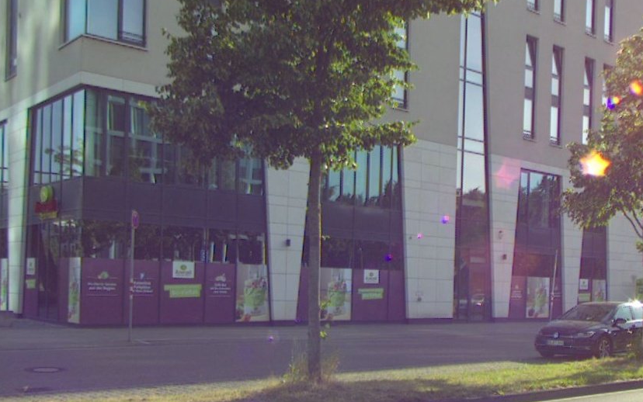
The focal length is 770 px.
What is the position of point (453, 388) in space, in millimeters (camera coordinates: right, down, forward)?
(1868, 2554, 10708)

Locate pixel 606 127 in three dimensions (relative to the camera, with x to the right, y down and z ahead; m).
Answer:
(6.54, -1.60, 18.00)

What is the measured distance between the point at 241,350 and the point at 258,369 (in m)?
3.21

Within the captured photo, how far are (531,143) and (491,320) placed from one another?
835 cm

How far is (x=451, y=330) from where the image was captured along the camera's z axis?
2675 centimetres

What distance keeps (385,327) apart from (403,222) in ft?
16.2

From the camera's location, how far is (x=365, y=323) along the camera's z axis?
28946 mm

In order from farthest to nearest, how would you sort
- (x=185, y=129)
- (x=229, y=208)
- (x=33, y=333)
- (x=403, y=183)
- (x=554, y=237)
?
(x=554, y=237) > (x=403, y=183) > (x=229, y=208) > (x=33, y=333) > (x=185, y=129)

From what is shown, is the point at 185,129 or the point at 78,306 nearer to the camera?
the point at 185,129

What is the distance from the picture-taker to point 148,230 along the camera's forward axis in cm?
2359

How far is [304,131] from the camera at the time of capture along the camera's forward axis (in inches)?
412

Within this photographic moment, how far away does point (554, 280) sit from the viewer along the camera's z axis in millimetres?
36812

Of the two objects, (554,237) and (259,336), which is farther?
(554,237)

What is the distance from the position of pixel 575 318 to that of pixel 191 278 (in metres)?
11.8

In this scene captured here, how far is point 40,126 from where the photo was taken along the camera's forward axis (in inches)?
993

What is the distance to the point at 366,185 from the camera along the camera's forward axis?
2934cm

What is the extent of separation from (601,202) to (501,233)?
666 inches

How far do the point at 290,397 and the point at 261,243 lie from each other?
16.6m

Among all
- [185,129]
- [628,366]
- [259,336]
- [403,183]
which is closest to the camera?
[185,129]

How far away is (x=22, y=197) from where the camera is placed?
25.9 m

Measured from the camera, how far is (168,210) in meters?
24.0

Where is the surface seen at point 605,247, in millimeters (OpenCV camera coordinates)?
(14744, 2332, 40042)

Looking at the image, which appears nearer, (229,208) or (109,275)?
(109,275)
